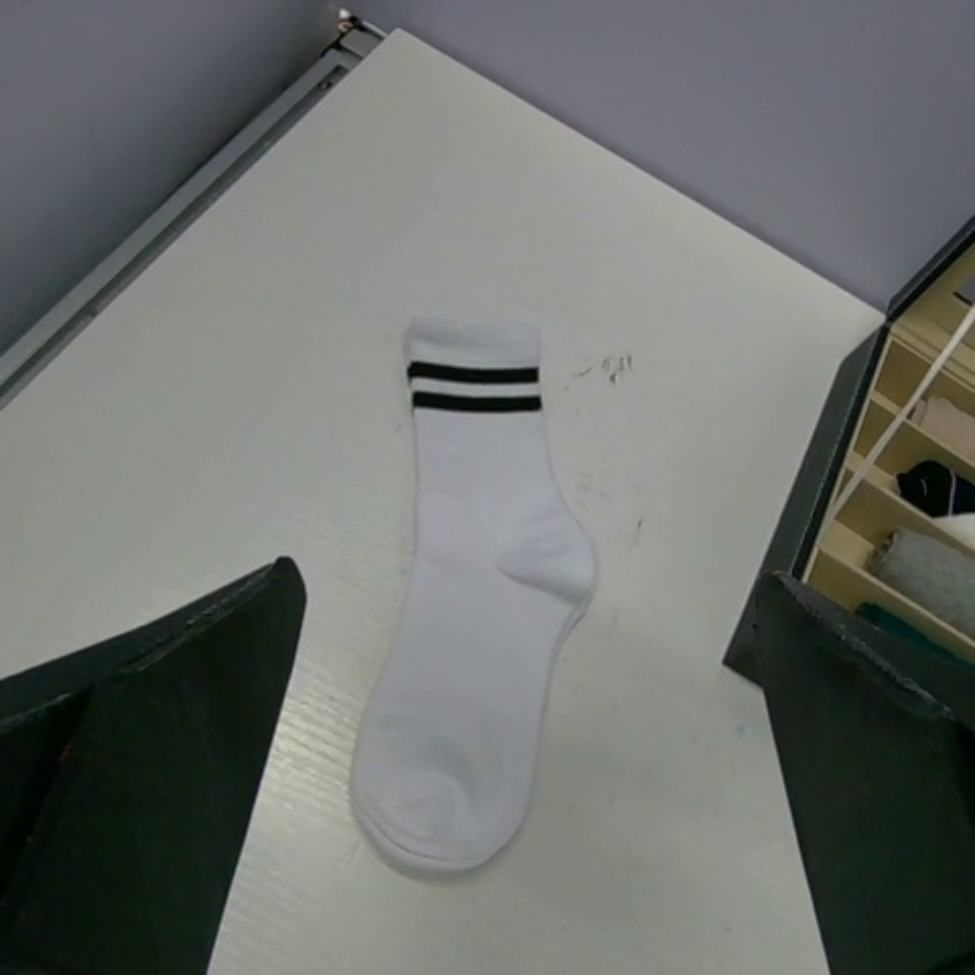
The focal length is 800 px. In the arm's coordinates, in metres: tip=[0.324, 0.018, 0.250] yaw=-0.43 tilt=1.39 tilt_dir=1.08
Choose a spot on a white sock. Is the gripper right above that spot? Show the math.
White sock: at (480, 671)
Going straight down, the gripper lands at: (370, 774)
Gap right in the image: about 0.046 m
Gap up in the image: about 0.049 m
Image right, in the arm's axes = (cos(yaw), sin(yaw)) = (cos(-0.43), sin(-0.43)) = (0.909, -0.417)
Image up, in the arm's axes = (-sin(yaw), cos(yaw)) = (0.417, 0.909)
Move = gap right * image right + gap up * image up = 0.046 * (0.909, -0.417) + 0.049 * (0.417, 0.909) = (0.062, 0.025) m
New position = tip + move = (0.324, 0.018) + (0.062, 0.025) = (0.386, 0.043) m
Length of the move = sqrt(0.062^2 + 0.025^2) = 0.067 m
Lined up (within 0.02 m)? 0.067 >= 0.02, so no
